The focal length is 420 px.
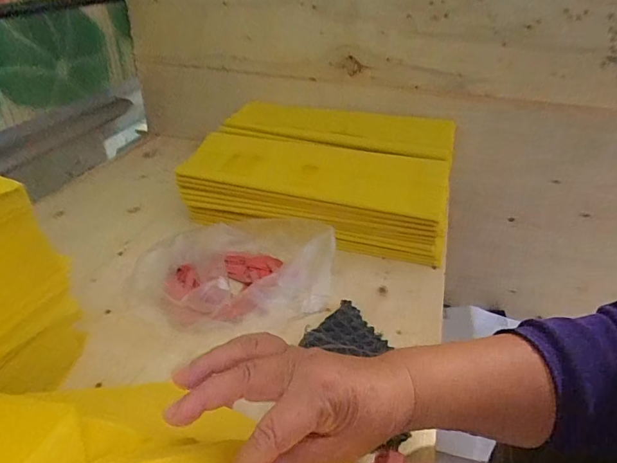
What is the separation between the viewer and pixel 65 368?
42.1 centimetres

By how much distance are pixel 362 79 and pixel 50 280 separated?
0.585 m

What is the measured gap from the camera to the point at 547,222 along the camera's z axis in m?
0.788

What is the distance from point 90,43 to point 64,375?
585 millimetres

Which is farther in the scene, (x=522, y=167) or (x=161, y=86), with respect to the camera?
(x=161, y=86)

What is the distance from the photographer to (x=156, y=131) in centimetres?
95.4

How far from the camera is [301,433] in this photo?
0.232 m

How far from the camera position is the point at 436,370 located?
11.36 inches

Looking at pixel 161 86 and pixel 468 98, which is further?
pixel 161 86

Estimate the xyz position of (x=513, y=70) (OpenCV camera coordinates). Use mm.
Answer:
(335, -264, 691)

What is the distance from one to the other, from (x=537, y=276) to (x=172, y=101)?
32.99 inches

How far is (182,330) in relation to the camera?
17.51 inches

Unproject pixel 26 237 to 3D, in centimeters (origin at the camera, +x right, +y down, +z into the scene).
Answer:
(-22.8, 0.5, 34.1)

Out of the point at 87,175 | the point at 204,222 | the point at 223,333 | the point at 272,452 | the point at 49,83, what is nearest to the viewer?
the point at 272,452

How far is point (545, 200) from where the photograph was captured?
30.51 inches

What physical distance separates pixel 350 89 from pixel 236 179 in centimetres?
32.5

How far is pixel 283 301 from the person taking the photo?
461mm

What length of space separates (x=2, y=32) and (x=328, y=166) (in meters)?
0.485

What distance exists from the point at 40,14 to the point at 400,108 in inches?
23.53

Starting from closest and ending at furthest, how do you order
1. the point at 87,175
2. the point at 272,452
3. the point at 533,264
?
the point at 272,452 < the point at 87,175 < the point at 533,264

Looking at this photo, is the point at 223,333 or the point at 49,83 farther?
the point at 49,83

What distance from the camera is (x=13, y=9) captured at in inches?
23.18

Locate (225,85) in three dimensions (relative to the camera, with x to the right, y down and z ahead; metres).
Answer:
(-0.168, -0.293, 0.850)
